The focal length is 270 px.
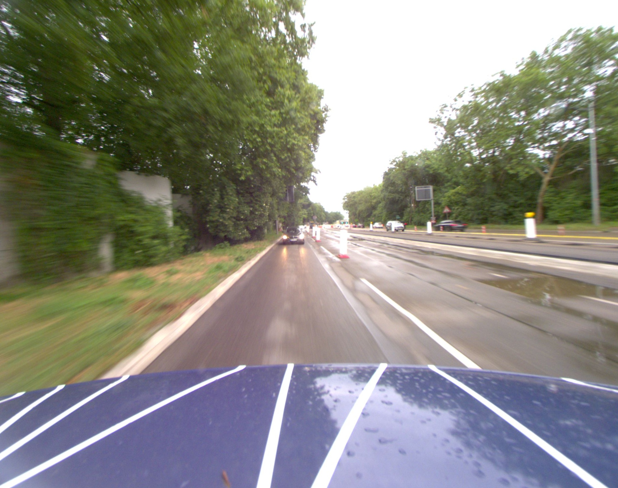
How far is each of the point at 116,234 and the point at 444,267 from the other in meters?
11.7

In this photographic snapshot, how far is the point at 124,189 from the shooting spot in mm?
11284

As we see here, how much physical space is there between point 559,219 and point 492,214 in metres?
9.13

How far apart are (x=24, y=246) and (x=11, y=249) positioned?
27cm

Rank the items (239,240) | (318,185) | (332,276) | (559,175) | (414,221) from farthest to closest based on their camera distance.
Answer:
(318,185) → (414,221) → (559,175) → (239,240) → (332,276)

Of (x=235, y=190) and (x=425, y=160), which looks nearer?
(x=235, y=190)

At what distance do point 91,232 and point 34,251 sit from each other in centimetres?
145

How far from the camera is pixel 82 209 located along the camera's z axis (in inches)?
309

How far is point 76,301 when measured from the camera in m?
5.58

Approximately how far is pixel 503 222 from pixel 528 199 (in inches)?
142

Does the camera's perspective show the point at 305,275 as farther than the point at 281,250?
No

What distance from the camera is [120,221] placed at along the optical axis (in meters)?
9.05

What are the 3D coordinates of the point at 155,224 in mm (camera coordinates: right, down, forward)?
(-5903, -759, 10090)

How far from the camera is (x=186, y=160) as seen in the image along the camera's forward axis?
1028 centimetres

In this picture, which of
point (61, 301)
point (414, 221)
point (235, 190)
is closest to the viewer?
point (61, 301)

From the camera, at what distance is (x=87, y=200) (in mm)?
7937

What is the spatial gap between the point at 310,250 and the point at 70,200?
528 inches

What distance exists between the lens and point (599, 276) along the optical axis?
26.4 feet

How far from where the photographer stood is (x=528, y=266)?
10.0m

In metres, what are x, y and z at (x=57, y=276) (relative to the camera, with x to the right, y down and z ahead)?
(-7.04, 0.91, 7.27)

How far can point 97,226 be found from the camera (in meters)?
8.32

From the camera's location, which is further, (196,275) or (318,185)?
(318,185)

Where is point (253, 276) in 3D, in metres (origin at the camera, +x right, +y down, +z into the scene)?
(-1.92, 1.08, 9.23)
